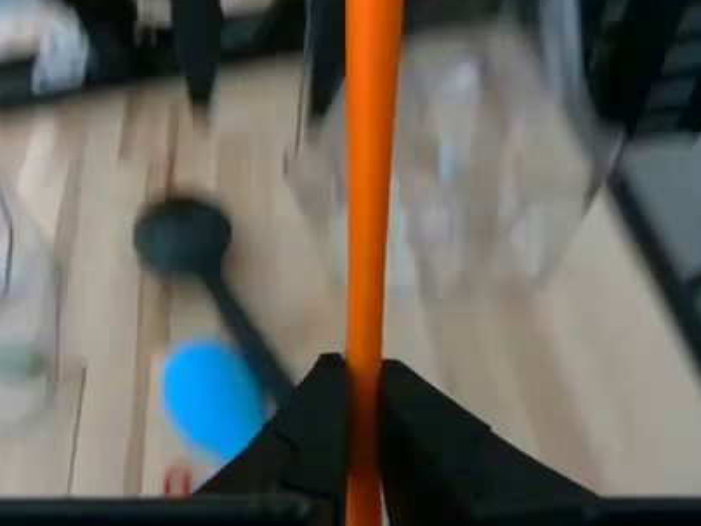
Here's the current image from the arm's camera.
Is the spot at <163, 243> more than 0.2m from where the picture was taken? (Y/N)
Y
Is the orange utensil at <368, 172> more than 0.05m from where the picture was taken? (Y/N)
Y
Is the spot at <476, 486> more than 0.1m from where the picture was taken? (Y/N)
N
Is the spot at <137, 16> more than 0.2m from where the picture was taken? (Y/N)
Y
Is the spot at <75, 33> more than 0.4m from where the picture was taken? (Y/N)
Y
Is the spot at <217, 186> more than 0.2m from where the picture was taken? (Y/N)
Y
